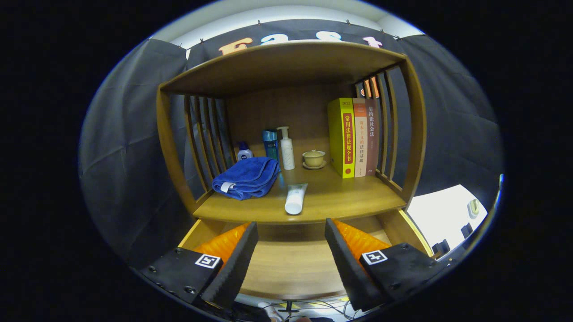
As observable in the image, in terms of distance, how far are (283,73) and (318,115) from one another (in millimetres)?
245

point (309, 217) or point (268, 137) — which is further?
point (268, 137)

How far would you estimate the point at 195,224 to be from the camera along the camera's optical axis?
276 mm

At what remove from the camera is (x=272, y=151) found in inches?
20.46

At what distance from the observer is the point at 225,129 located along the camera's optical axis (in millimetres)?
542

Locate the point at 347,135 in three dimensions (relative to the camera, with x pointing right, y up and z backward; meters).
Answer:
(0.155, 0.085, -0.366)

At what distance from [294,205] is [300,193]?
0.159 feet

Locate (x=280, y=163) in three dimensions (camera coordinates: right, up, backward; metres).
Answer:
(-0.041, -0.006, -0.577)

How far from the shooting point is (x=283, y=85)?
1.430 ft

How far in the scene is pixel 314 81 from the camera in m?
0.408

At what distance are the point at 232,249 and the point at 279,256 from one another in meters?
0.290

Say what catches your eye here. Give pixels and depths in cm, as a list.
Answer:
- lidded cup (313, 158): 49.0 cm
- white tube (295, 198): 28.9 cm
- glossy wooden countertop (349, 201): 30.0 cm
- pulled-out drawer (295, 269): 24.9 cm
- soft folded blue towel (249, 178): 37.8 cm

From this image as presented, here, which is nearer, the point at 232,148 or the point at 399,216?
the point at 399,216

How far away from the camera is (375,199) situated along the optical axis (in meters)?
0.281

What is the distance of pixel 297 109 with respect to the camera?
509 millimetres

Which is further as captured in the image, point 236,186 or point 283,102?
point 283,102

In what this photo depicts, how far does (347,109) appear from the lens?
338 millimetres

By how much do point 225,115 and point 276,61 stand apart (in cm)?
38.3
